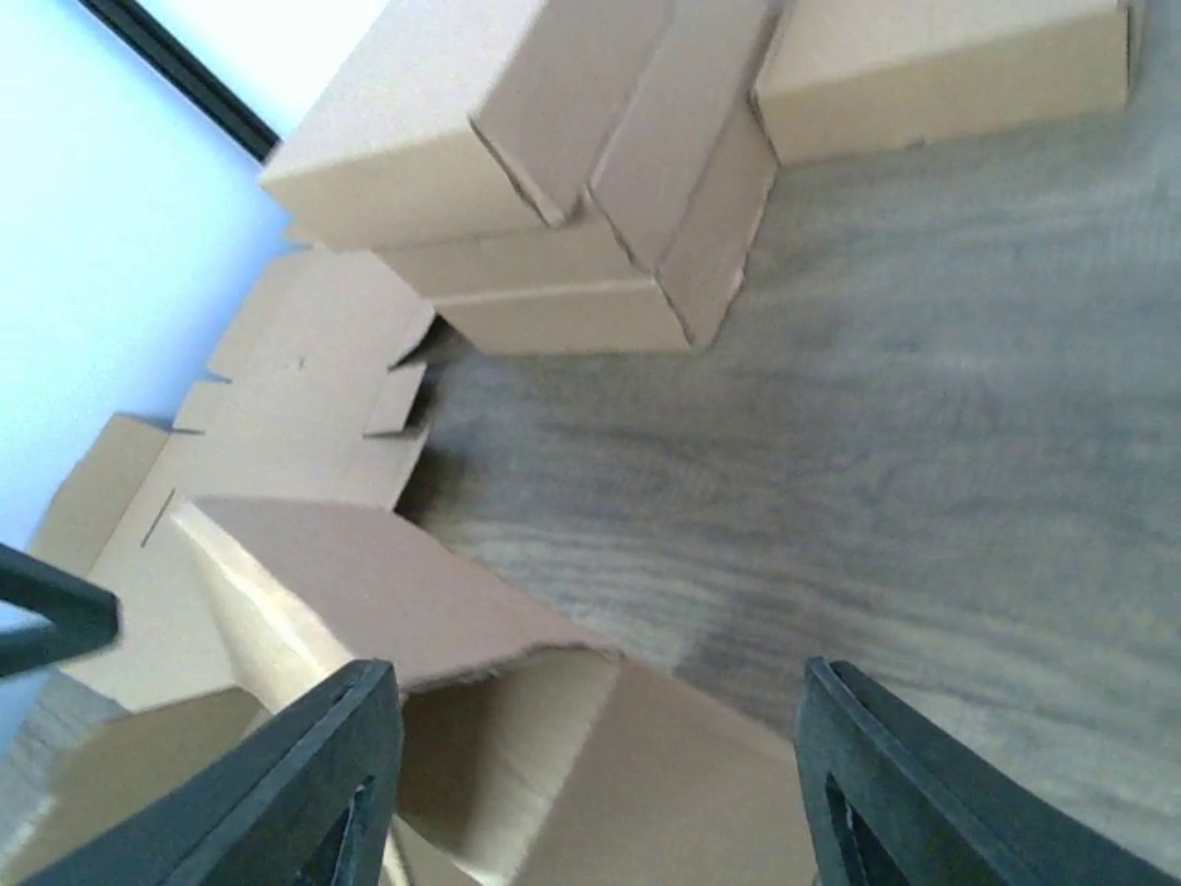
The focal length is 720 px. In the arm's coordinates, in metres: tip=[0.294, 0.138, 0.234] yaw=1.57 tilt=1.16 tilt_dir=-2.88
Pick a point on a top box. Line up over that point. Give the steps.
Top box: pixel (465, 124)
Going straight down, the gripper lands at: (917, 876)
Gap right in the image ≈ -0.075 m
Gap up in the image ≈ 0.248 m
Image right, in the arm's axes = (cos(yaw), sin(yaw)) = (cos(1.57), sin(1.57)) = (0.001, 1.000)
Image up, in the arm's axes = (-sin(yaw), cos(yaw)) = (-1.000, 0.001)
Move = gap right * image right + gap up * image up = -0.075 * (0.001, 1.000) + 0.248 * (-1.000, 0.001) = (-0.248, -0.075) m
Goal = tip + move = (0.294, 0.138) + (-0.248, -0.075) = (0.046, 0.063) m
Length of the move = sqrt((-0.248)^2 + (-0.075)^2) = 0.259 m
Already lined up (within 0.02 m)? 0.259 >= 0.02, so no
